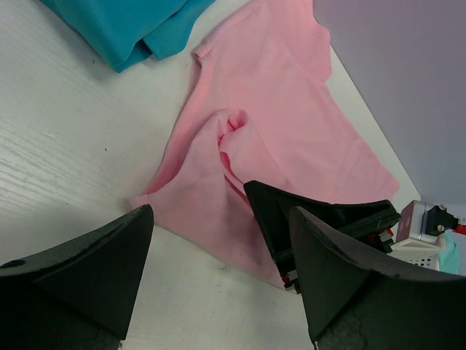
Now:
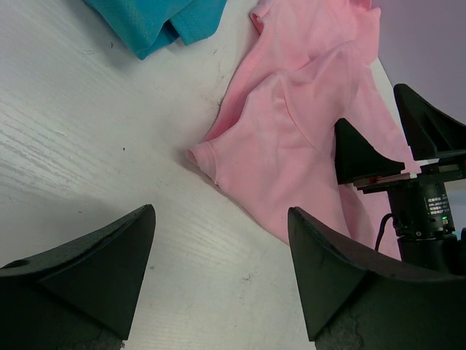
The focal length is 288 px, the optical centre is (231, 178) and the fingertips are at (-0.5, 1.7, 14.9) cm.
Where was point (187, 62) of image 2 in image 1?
[161, 74]
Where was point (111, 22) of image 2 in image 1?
[92, 43]
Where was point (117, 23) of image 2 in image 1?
[96, 43]
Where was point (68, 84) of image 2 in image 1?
[55, 94]
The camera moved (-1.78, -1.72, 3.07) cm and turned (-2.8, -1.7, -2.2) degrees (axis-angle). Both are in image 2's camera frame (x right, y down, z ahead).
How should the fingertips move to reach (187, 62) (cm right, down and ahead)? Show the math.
Match in image 1: (161, 74)
Lens distortion: small
Corrected for the turn = (161, 74) rotated by (2.8, 1.7, 2.2) degrees = (173, 56)
Shift in x = 173 − 187 = -14 px
Pixels from centre = 173 − 231 = -58 px
Depth = (focal length × move right − pixels from centre × move ahead) ÷ shift = (288 × (-1.78) − (-58) × 3.07) ÷ (-14) = (-512.64 − (-178.06)) ÷ (-14) = -334.58 ÷ (-14) = 23.9 cm
Right of the camera = (x − centre x) × depth ÷ focal length = (187 − 231) × 23.9 ÷ 288 = -3.7 cm
Down from the camera = (y − centre y) × depth ÷ focal length = (62 − 178) × 23.9 ÷ 288 = -9.6 cm
From the fingertips = (right, down, depth) − fingertips = (-3.7, -9.6, 23.9) − (-0.5, 1.7, 14.9) = (-3.2, -11.3, 9.0) cm
Between the fingers? no
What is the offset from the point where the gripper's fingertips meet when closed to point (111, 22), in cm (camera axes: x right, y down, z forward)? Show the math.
Match in image 1: (92, 43)
Lens distortion: small
Corrected for the turn = (92, 43) rotated by (2.8, 1.7, 2.2) degrees = (105, 22)
Shift in x = 105 − 111 = -6 px, too small to triangulate
Estimated depth ≈ 15.9 cm
Right of the camera = (x − centre x) × depth ÷ focal length = (111 − 231) × 15.9 ÷ 288 = -6.6 cm
Down from the camera = (y − centre y) × depth ÷ focal length = (22 − 178) × 15.9 ÷ 288 = -8.6 cm
From the fingertips = (right, down, depth) − fingertips = (-6.6, -8.6, 15.9) − (-0.5, 1.7, 14.9) = (-6.1, -10.3, 1.0) cm
Between the fingers? no
